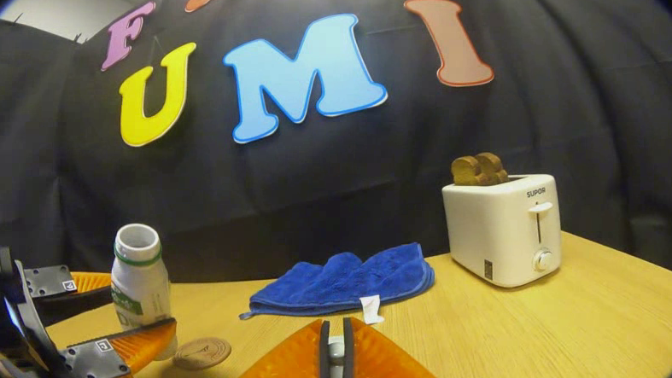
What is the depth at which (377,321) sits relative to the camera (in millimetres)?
306

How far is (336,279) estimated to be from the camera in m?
0.414

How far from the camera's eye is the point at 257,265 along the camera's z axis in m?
0.584

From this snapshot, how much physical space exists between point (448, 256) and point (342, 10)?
0.720 metres

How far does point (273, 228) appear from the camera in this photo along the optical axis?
574 millimetres

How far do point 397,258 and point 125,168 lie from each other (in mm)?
750

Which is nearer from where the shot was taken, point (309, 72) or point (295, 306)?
point (295, 306)

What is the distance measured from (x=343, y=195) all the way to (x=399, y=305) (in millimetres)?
281

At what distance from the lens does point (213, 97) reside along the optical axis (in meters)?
0.580

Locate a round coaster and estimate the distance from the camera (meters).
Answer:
(201, 353), 0.258 meters

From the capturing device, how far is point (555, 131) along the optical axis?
1.544 ft

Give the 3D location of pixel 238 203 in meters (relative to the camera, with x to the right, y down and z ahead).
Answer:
(-0.215, 0.035, 0.577)

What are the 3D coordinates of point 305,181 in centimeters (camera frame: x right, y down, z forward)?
(-6.3, -1.8, 56.2)

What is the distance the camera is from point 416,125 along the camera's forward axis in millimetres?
545

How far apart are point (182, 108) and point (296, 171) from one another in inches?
14.35

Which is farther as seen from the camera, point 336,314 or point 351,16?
point 351,16

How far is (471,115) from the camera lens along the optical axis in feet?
1.760
